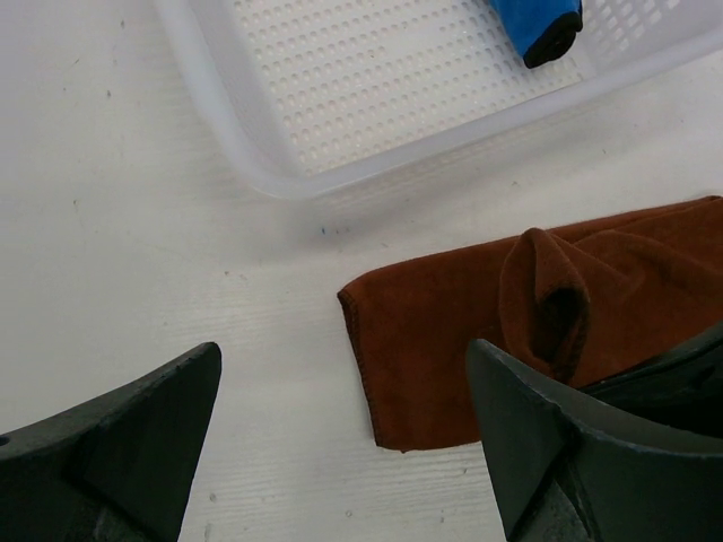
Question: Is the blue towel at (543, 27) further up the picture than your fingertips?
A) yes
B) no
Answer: A) yes

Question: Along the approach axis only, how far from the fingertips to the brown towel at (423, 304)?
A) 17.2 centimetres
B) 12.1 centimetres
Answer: B) 12.1 centimetres

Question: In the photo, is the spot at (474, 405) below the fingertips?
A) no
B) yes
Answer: B) yes

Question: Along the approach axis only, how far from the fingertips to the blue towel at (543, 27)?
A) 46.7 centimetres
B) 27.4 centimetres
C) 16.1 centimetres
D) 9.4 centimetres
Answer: B) 27.4 centimetres

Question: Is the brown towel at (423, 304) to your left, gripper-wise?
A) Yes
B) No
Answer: B) No

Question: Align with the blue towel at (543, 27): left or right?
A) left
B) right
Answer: B) right

